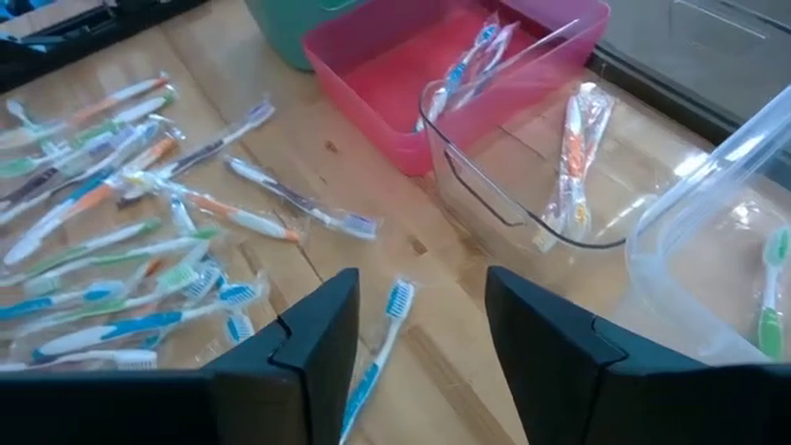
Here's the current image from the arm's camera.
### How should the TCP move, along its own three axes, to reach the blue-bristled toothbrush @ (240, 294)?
left by 12.5 centimeters, down by 10.3 centimeters and forward by 16.6 centimeters

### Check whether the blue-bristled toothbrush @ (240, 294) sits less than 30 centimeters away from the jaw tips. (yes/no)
yes

